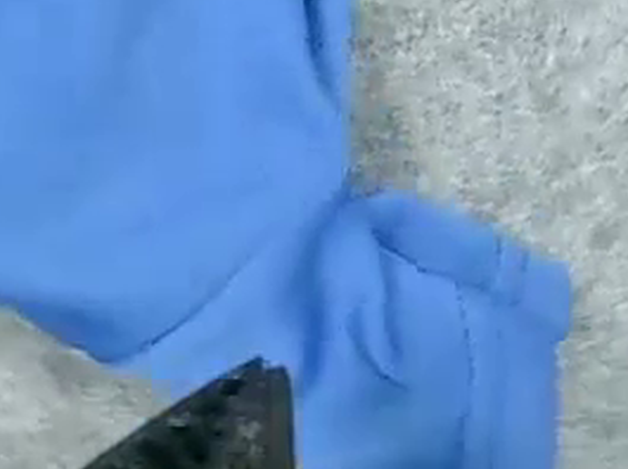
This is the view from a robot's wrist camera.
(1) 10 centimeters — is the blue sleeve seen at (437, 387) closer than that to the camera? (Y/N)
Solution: N
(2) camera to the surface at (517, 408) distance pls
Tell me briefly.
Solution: 21.1 centimeters, roughly.
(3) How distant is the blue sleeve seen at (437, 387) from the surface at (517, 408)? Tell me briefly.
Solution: About 2.0 centimeters, straight-line.
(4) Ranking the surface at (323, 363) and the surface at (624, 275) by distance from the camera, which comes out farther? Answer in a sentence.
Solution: My answer is the surface at (624, 275).
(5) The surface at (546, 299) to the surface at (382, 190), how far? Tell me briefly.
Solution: Around 3.9 centimeters, point to point.
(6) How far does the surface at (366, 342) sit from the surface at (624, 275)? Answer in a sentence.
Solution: It's about 6.4 centimeters.
